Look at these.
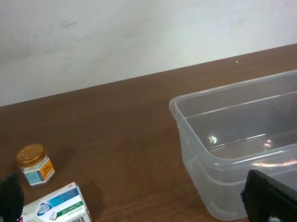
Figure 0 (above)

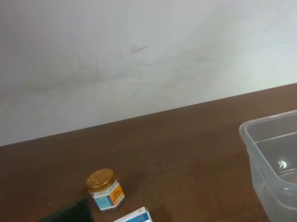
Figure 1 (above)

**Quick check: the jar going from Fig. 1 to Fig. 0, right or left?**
left

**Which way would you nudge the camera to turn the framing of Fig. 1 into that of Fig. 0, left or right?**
right

